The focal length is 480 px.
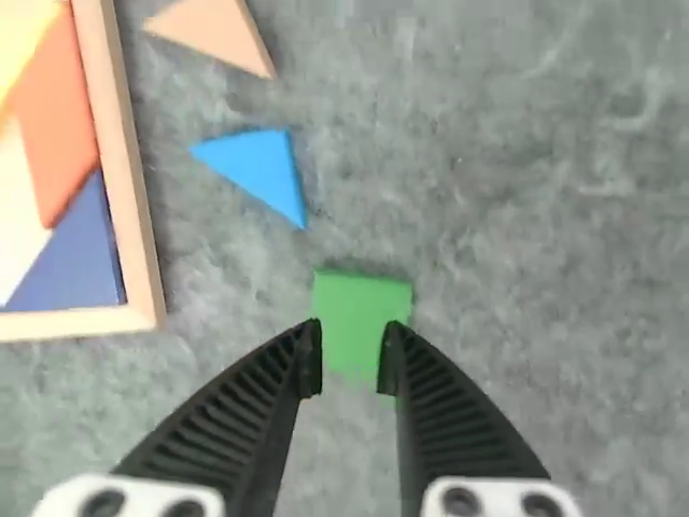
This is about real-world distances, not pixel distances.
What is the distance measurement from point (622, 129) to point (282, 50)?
0.118m

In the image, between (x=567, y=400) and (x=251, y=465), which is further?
(x=567, y=400)

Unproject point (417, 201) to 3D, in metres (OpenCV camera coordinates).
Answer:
(0.022, -0.020, 0.172)

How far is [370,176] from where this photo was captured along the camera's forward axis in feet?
0.560

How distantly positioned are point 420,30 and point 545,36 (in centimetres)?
4.1

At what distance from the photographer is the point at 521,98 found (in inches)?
6.44

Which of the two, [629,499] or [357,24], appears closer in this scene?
[357,24]

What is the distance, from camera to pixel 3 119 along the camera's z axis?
166 mm

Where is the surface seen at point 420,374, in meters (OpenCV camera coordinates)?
(0.014, 0.025, 0.107)

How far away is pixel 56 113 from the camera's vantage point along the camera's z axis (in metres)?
0.162

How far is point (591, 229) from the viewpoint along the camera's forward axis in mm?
171

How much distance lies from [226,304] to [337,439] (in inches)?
2.69

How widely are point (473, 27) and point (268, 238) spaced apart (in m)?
0.100

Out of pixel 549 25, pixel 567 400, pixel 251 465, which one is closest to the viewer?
pixel 251 465

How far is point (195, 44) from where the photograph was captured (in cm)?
15.7

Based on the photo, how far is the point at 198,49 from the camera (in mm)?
158

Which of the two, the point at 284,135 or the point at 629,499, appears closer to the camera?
the point at 284,135

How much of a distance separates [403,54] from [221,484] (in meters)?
0.140

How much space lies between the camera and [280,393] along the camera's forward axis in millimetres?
99

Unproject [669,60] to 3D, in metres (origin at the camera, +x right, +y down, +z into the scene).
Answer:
(0.103, -0.065, 0.159)

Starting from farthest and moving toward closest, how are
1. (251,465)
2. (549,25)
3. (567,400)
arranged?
1. (567,400)
2. (549,25)
3. (251,465)

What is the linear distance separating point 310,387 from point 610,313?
121 millimetres

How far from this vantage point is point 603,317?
177mm
